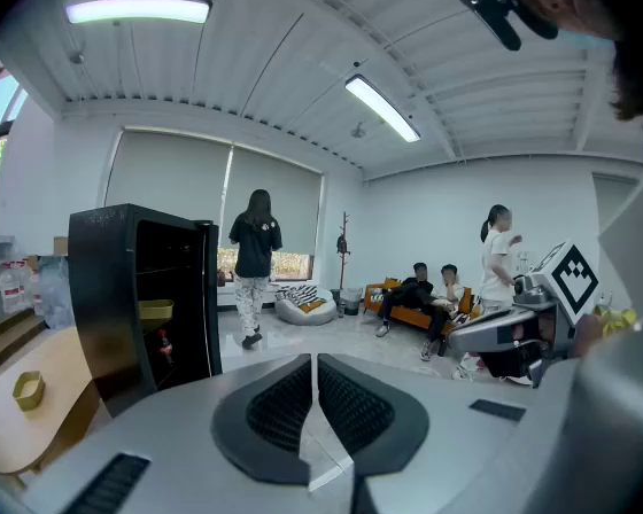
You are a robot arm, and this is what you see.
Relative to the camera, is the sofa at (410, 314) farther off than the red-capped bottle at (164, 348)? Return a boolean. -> True
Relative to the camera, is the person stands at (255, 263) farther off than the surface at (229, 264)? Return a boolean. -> False
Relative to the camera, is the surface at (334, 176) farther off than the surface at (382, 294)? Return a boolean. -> True
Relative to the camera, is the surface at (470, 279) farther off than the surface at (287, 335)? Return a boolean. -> True
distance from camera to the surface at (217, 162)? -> 2.20 m.
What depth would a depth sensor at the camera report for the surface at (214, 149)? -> Roughly 2.15 m.
